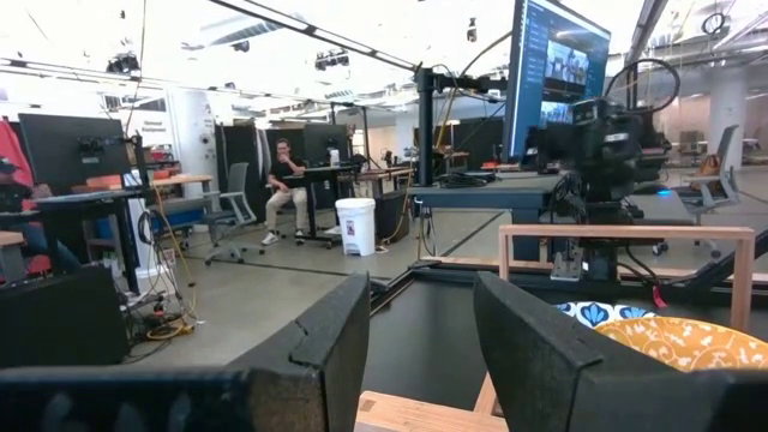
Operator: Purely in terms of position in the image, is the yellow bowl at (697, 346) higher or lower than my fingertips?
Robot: Lower.
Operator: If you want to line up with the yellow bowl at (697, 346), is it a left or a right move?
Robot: Right.
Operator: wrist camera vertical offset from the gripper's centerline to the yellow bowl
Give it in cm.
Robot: Down 10.9 centimetres.
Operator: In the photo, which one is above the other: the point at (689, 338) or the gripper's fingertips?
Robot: The gripper's fingertips.
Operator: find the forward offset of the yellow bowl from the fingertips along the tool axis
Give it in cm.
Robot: About 11.4 centimetres.
